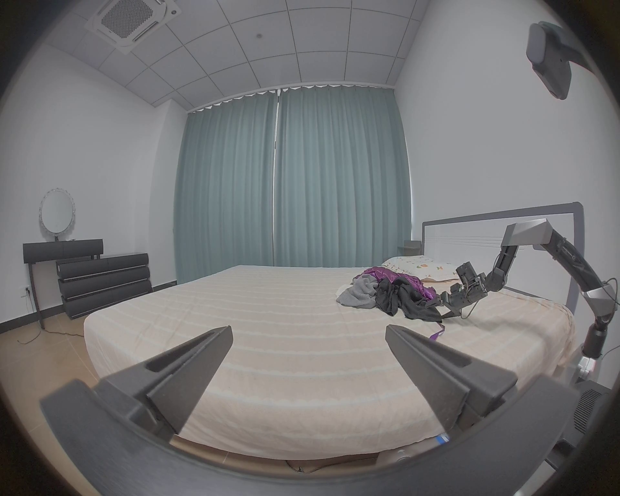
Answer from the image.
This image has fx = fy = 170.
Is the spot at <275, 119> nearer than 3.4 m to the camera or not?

yes

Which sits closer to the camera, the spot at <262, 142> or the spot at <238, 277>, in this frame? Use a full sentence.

Between the spot at <262, 142> and the spot at <238, 277>, the one that comes first in depth is the spot at <238, 277>.

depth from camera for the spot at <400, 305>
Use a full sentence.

The spot at <400, 305> sits 0.62 m from the camera.

